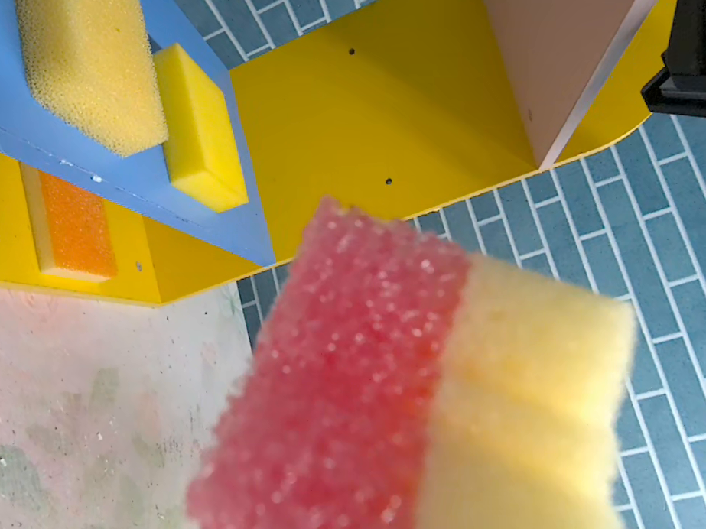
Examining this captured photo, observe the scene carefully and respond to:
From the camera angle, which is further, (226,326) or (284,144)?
(226,326)

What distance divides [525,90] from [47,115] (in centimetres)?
36.8

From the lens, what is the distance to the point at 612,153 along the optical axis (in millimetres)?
798

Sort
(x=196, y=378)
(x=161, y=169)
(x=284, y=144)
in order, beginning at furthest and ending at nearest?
(x=196, y=378) > (x=284, y=144) > (x=161, y=169)

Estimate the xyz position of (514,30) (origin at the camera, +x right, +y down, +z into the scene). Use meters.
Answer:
(0.122, -0.168, 0.439)

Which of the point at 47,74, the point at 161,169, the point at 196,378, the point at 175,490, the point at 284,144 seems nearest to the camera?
the point at 47,74

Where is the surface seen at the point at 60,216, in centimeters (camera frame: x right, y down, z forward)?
(-22.6, -3.3, 37.4)

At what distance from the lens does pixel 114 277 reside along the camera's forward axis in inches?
16.50

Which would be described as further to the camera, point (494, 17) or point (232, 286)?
point (232, 286)

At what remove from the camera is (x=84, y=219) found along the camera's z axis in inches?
15.67

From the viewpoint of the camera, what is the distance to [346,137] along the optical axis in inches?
20.17

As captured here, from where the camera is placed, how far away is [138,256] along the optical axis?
504 mm

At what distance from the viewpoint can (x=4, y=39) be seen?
199mm

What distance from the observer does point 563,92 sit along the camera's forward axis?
36.9cm

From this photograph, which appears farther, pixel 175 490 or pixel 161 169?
pixel 175 490

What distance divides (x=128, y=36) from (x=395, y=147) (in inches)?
11.45

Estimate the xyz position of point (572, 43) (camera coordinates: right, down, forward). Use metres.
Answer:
(0.125, -0.119, 0.333)

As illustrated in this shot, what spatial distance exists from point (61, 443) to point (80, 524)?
5.6 cm

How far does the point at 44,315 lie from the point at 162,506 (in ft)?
0.642

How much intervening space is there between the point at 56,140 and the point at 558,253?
710mm

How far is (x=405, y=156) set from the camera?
0.501m

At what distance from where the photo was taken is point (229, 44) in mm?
691

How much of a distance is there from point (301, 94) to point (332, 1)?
0.226 meters
